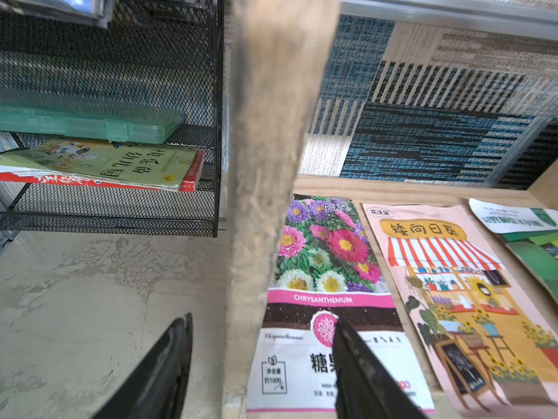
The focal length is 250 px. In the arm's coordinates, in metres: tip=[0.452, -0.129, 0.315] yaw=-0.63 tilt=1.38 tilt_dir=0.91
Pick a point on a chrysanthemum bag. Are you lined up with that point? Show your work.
Chrysanthemum bag: at (326, 281)
Going straight down, the gripper lands at: (247, 397)
Offset right in the picture ≈ 0.060 m
Offset up in the picture ≈ 0.071 m
Picture right, in the arm's axes = (cos(yaw), sin(yaw)) = (cos(-0.63), sin(-0.63)) = (0.808, -0.589)
Picture up, in the arm's axes = (-sin(yaw), cos(yaw)) = (0.589, 0.808)
Move = offset right · picture right + offset up · picture up = 0.060 · (0.808, -0.589) + 0.071 · (0.589, 0.808) = (0.090, 0.022) m
Target = tip + move = (0.452, -0.129) + (0.090, 0.022) = (0.542, -0.107) m
Length of the move = √(0.090² + 0.022²) = 0.093 m
Lined up (within 0.02 m)? 0.093 ≥ 0.02, so no
